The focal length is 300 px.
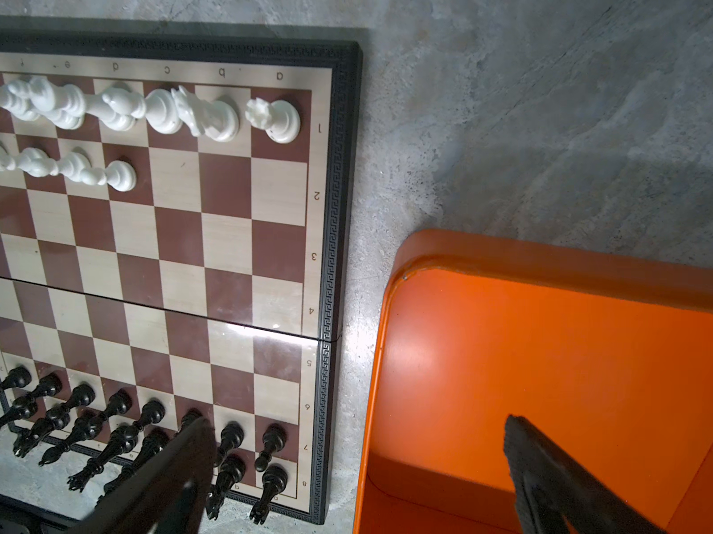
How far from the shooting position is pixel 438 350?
18.0cm

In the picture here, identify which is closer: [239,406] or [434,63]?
[434,63]

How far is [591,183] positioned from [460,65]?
82mm

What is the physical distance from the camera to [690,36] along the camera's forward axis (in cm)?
12.3

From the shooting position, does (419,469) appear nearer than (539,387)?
No

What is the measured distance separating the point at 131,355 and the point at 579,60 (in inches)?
12.06

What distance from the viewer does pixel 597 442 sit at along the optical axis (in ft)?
0.58

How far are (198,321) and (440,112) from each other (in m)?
0.18

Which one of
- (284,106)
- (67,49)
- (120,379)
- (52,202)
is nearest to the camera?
(284,106)

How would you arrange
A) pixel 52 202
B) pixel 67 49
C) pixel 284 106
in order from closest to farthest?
pixel 284 106 → pixel 67 49 → pixel 52 202

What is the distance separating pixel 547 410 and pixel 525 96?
0.16 m

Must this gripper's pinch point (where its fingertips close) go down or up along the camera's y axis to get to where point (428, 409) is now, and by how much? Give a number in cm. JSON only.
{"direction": "down", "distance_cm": 3.6}

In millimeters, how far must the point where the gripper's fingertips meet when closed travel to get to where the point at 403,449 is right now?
132

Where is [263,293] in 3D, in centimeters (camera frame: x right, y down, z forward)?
(-5.5, 1.5, 17.9)

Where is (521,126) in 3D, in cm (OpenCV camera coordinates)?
(7.9, -6.4, 14.4)

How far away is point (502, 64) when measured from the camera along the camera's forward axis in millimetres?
139

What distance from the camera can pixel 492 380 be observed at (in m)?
0.18

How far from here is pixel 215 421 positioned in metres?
0.21

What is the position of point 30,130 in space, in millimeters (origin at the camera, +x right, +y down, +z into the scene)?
(-195, -77, 180)

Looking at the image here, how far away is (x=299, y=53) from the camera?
0.466 feet

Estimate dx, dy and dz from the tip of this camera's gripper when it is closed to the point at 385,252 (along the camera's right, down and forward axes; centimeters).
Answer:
(1.7, -5.7, 7.9)

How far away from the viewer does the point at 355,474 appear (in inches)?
8.82

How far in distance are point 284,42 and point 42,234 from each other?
0.20 meters

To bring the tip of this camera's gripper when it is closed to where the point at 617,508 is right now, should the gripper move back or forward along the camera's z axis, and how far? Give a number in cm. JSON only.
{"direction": "back", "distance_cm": 3.0}

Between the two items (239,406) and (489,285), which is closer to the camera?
(489,285)

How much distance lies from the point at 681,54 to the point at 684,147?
37 millimetres

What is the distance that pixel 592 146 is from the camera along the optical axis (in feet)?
0.46
